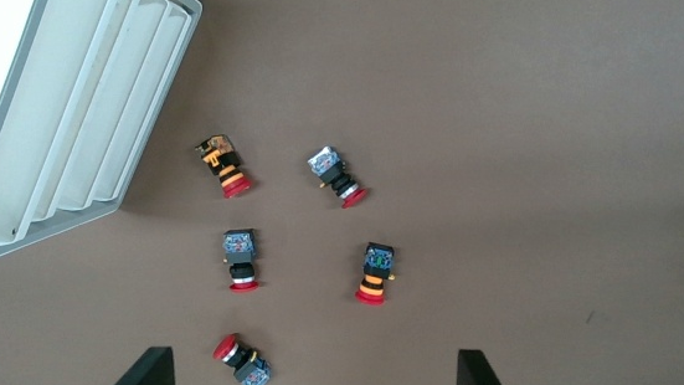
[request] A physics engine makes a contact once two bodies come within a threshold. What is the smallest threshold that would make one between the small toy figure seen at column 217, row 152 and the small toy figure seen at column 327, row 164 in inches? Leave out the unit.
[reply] 3.1
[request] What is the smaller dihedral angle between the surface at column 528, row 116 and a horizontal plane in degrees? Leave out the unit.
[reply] 0
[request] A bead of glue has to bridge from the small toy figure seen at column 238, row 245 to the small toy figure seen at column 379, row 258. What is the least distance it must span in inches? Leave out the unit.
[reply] 5.0
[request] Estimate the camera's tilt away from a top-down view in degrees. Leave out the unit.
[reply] 9
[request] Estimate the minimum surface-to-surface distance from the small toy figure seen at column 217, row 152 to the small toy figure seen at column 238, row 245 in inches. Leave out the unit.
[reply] 1.7
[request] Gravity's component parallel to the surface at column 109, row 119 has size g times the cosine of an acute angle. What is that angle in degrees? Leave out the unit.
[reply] 1
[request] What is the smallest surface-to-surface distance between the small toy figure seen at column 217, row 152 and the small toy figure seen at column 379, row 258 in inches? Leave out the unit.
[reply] 6.6
